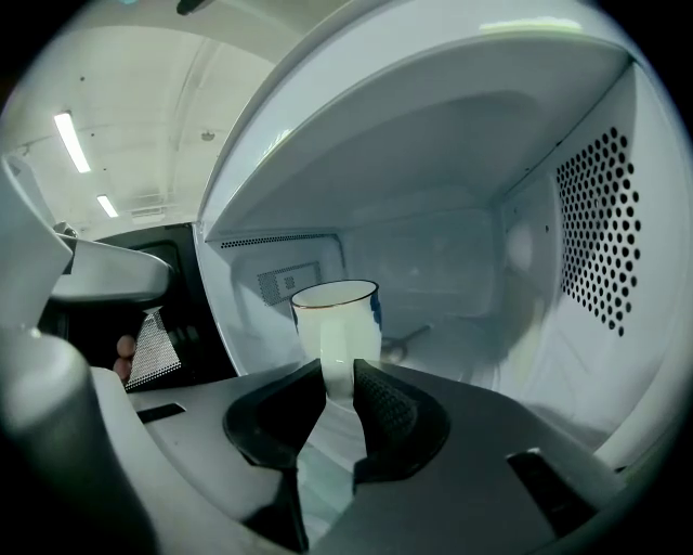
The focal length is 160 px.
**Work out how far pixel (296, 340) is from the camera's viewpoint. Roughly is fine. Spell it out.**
twenty-five centimetres

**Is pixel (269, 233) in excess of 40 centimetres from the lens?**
no

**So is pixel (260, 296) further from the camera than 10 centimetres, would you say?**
yes

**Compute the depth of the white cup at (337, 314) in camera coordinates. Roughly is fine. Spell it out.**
eleven centimetres

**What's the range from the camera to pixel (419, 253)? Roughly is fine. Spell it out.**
twenty-six centimetres

